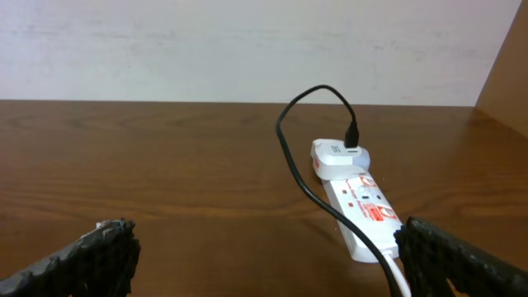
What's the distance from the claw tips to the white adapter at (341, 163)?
The gap is 0.258 meters.

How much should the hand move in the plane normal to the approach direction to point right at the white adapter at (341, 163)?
You'd move 0.098 meters right and 0.086 meters down.

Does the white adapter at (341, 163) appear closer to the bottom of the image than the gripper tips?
No.

